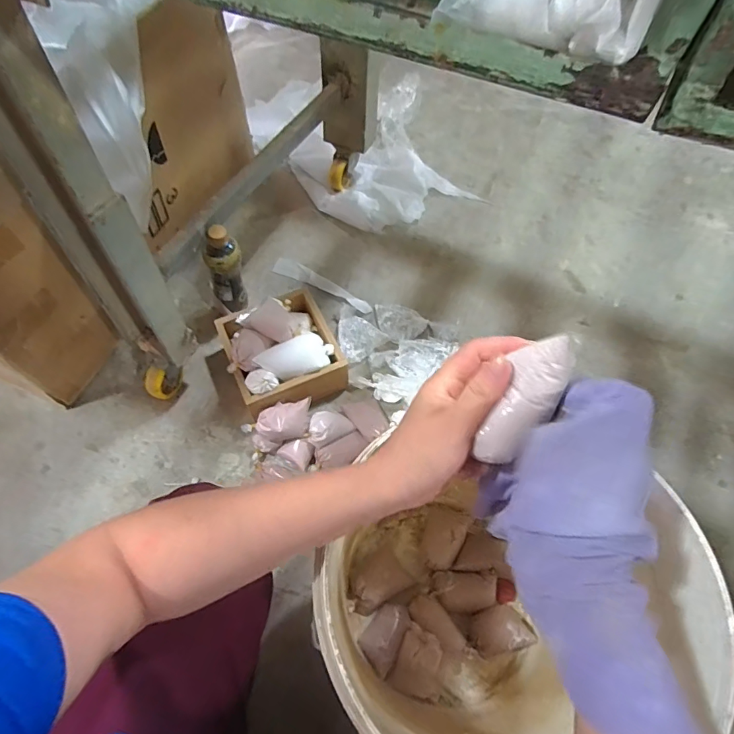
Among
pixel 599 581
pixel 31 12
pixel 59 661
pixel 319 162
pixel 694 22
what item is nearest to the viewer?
pixel 694 22

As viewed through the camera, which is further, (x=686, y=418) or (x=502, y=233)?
(x=502, y=233)

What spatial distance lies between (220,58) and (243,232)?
0.327 metres

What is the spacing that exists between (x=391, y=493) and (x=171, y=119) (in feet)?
2.609

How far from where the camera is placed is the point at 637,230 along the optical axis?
103.7 cm

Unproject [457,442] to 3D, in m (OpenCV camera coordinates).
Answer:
(0.056, 0.049, 0.288)

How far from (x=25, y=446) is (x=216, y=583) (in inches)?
25.32

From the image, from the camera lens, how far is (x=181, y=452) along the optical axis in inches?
29.48

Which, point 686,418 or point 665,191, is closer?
point 686,418

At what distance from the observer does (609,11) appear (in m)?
0.158

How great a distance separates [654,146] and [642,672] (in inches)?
50.61

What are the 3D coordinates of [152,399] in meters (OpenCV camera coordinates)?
(-0.392, 0.059, 0.781)

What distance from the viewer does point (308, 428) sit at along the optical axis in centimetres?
73.4

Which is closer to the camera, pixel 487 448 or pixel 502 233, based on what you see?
pixel 487 448

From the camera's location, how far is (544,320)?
91.5 cm

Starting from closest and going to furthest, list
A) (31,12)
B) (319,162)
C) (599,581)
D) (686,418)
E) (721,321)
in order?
(599,581)
(31,12)
(686,418)
(721,321)
(319,162)

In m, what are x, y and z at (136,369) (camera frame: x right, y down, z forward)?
(-0.445, 0.007, 0.823)

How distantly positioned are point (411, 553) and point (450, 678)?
16.5 centimetres

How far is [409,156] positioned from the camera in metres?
1.114

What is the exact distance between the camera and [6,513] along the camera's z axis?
67.1 cm

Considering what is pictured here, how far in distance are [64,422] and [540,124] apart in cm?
132.6

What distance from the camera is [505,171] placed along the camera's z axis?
1.138m

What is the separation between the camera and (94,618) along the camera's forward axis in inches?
9.42
